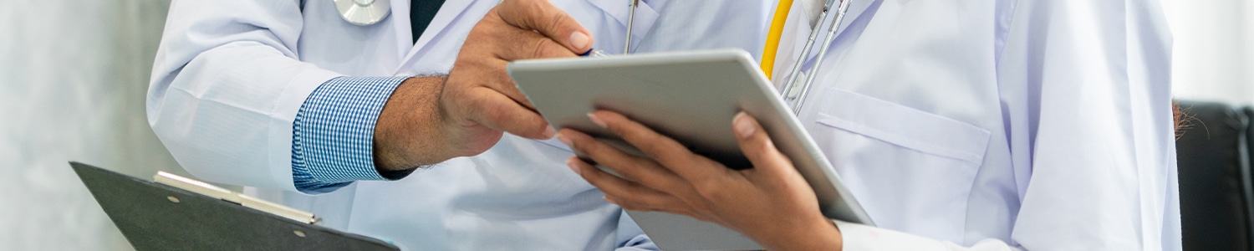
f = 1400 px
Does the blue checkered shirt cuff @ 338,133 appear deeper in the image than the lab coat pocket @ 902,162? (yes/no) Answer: yes
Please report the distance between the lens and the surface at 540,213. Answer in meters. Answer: 1.220 meters from the camera.
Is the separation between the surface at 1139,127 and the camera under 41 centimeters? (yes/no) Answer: no
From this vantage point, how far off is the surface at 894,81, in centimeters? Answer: The depth is 97.7 centimeters.
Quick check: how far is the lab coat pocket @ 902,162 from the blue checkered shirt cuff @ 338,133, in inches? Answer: Straight line: 18.0 inches.
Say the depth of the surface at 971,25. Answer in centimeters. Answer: Somewhere near 96.7 centimeters.
